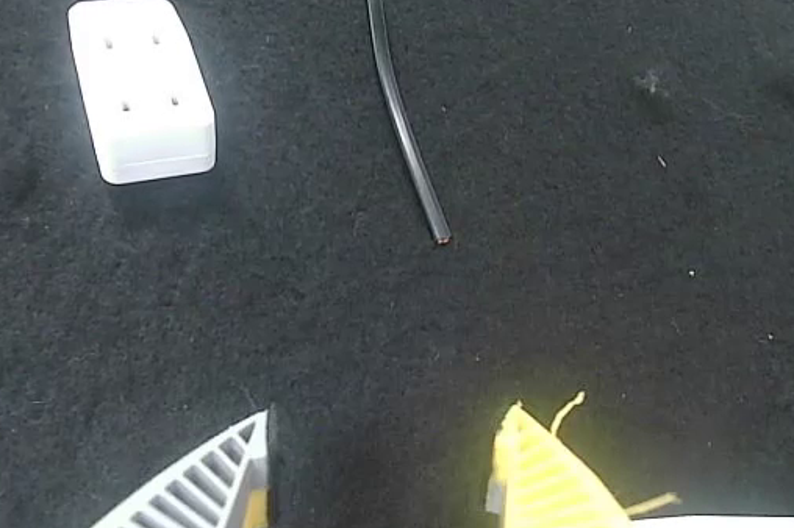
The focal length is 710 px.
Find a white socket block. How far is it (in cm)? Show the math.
Position in the image: (150, 114)
Endpoints: (84, 99), (200, 74)
Span in the image = sqrt((200 - 84)^2 + (99 - 74)^2) = 119 px
Actual span: about 2.9 cm
Distance = focal length * actual span / span in the image = 710 * 2.9 / 119 = 17.3 cm
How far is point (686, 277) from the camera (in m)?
0.214
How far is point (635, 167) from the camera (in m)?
0.229
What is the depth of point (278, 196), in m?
0.199
